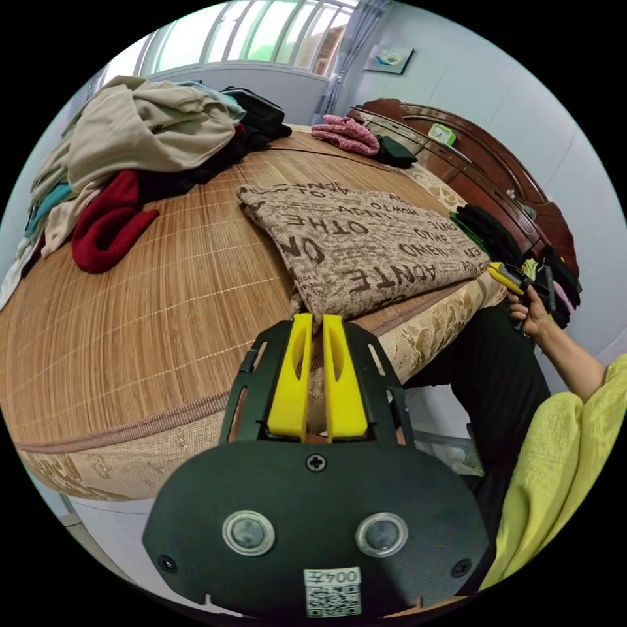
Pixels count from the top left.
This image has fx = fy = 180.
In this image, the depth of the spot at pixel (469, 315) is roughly 42.4 cm.
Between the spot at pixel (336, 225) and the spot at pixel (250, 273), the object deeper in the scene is the spot at pixel (336, 225).
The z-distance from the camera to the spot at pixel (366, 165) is 85.0 cm.
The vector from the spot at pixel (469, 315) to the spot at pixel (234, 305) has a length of 59.0 cm.
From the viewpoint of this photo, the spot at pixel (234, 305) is 25.2 cm away.
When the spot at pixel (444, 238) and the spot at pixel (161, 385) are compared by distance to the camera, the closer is the spot at pixel (161, 385).
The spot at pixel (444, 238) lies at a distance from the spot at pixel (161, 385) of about 83.5 cm.
